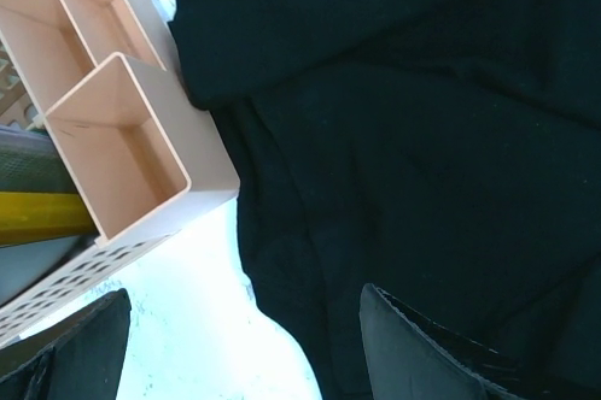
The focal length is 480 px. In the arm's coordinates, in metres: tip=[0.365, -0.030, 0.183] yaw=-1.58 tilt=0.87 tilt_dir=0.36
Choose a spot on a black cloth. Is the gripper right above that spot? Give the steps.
Black cloth: pixel (416, 106)
Where the gripper would land: (344, 251)
Error right in the image ≈ 0.041 m
Error up in the image ≈ 0.084 m
Image right, in the arm's axes = (cos(yaw), sin(yaw)) = (cos(-1.58), sin(-1.58)) = (-0.009, -1.000)
Image up, in the arm's axes = (-sin(yaw), cos(yaw)) = (1.000, -0.009)
Move = error right × image right + error up × image up = 0.041 × (-0.009, -1.000) + 0.084 × (1.000, -0.009) = (0.084, -0.042) m
New position = tip + move = (0.365, -0.030) + (0.084, -0.042) = (0.449, -0.072) m
Distance to move = √(0.084² + (-0.042)²) = 0.094 m
Lined up (within 0.02 m)? 0.094 ≥ 0.02, so no
